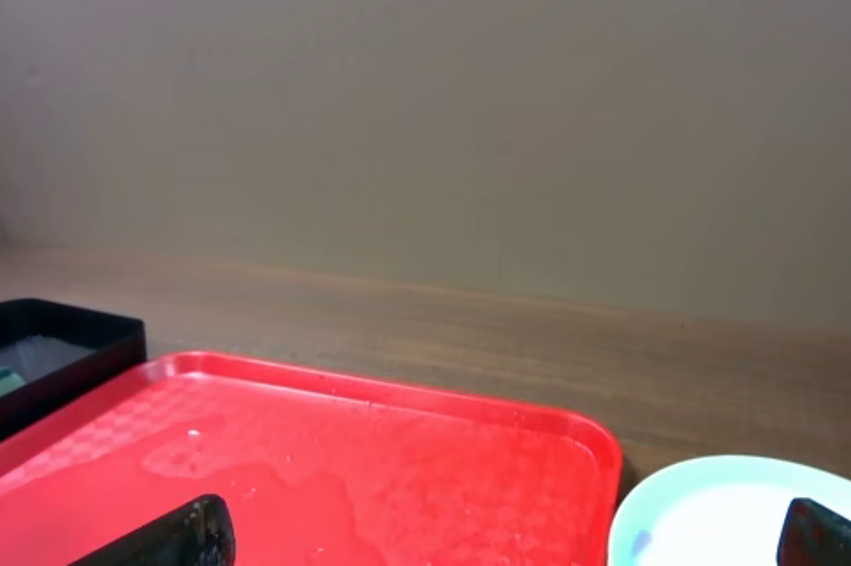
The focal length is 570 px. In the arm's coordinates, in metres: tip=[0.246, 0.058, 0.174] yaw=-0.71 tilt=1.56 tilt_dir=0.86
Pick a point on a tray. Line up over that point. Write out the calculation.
Tray: at (419, 498)
Going straight down, the gripper lands: below the picture
Gap right in the picture ≈ -0.054 m
Gap up in the picture ≈ 0.200 m
Picture right, in the arm's axes = (cos(yaw), sin(yaw)) = (cos(-0.71), sin(-0.71)) = (0.758, -0.652)
Picture up, in the arm's axes = (-sin(yaw), cos(yaw)) = (0.652, 0.758)
Move = gap right · picture right + gap up · picture up = -0.054 · (0.758, -0.652) + 0.200 · (0.652, 0.758) = (0.089, 0.187) m
Goal = tip + move = (0.246, 0.058) + (0.089, 0.187) = (0.335, 0.245) m
Length of the move = √(0.089² + 0.187²) = 0.207 m
Lined up before the move (within 0.02 m)? 0.207 ≥ 0.02, so no
